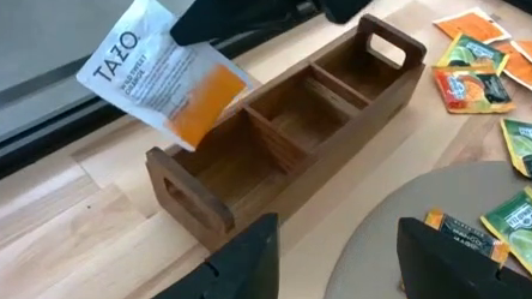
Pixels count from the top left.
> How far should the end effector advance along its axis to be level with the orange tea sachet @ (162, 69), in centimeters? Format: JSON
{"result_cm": 14.7}
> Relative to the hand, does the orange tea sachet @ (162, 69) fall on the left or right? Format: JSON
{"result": "left"}
